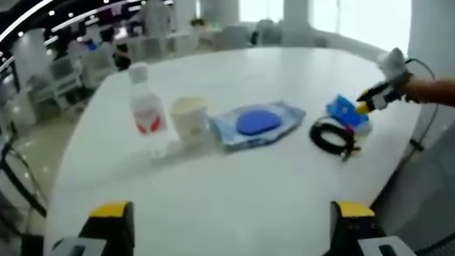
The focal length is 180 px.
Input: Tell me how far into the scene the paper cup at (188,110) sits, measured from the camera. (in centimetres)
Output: The depth is 30.0 centimetres.
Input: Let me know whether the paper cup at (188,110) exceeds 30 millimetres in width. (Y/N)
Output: Y
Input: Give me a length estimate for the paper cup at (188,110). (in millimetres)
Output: That's around 94 millimetres.
